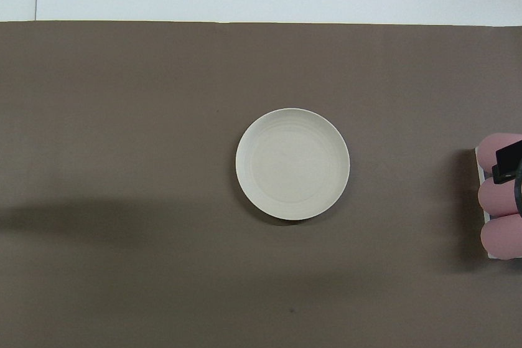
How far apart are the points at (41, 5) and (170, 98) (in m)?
0.342
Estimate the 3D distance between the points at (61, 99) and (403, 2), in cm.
75.1
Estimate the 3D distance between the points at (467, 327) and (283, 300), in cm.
36.2
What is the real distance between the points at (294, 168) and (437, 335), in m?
0.427
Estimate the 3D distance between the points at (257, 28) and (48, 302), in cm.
70.0
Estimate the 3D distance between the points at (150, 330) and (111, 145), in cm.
38.0
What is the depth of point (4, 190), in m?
0.853
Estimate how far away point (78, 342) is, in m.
0.832
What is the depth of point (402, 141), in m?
0.875
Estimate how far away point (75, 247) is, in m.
0.849
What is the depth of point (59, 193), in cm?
86.0
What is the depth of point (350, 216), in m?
0.852
